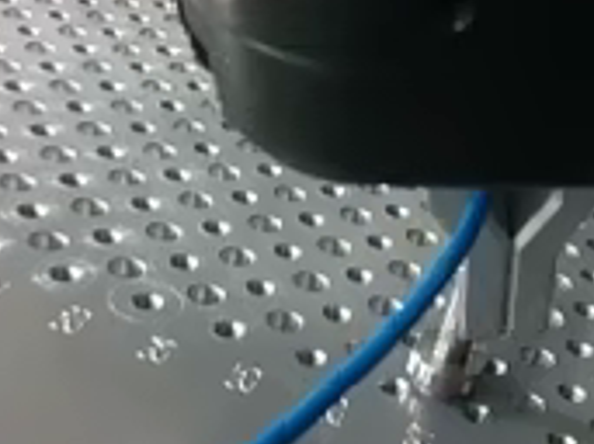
The distance from the camera to the surface at (85, 352) comes out to 228 mm.
The distance from the camera to the surface at (123, 81) comes out to 350 mm.
The distance from the camera to the surface at (15, 84) comes out to 334 mm.
